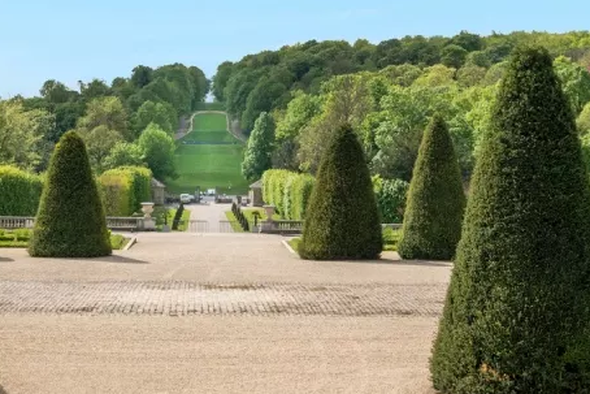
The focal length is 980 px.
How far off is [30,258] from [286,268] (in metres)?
7.74

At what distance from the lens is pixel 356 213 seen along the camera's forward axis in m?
28.5

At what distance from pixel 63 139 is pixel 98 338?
13.9 meters

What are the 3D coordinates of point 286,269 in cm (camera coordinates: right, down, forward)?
(-25, 187, 2582)

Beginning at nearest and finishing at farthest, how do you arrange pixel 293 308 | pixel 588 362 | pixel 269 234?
1. pixel 588 362
2. pixel 293 308
3. pixel 269 234

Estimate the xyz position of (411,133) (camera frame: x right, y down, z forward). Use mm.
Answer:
(6940, -3871, 59398)

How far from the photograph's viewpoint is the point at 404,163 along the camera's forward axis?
195ft

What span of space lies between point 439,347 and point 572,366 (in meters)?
1.58

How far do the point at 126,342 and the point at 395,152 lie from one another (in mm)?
45355

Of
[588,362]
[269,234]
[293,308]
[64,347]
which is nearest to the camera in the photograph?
[588,362]

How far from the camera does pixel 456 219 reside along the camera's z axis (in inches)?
1124

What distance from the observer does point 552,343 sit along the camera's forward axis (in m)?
11.1

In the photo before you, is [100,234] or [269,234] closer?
[100,234]

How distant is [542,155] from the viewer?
11275 millimetres

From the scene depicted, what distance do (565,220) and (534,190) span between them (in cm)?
46

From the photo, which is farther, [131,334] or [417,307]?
[417,307]

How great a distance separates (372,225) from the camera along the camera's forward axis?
28.7 meters

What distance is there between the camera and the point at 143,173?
6481 cm

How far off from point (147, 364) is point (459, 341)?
451 centimetres

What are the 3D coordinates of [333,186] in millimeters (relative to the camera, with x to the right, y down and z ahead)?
(1088, -322, 28666)

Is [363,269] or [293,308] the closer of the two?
[293,308]

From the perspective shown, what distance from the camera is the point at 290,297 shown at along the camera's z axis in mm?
20473

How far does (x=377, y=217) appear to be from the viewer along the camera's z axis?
2933 centimetres
